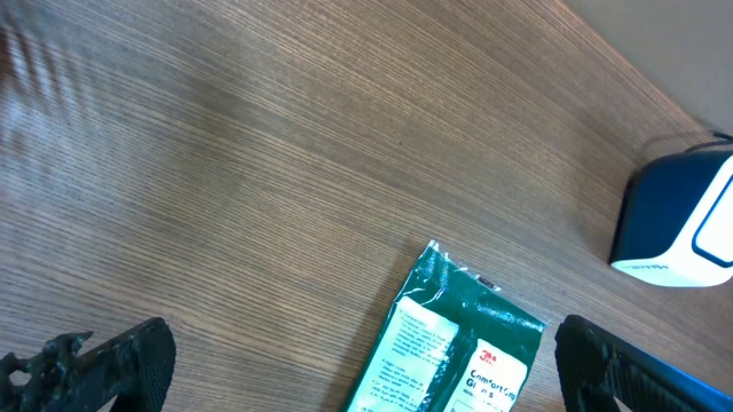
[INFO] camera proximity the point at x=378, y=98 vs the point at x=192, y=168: point at x=192, y=168
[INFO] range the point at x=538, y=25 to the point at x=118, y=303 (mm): 396
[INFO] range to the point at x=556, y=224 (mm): 338
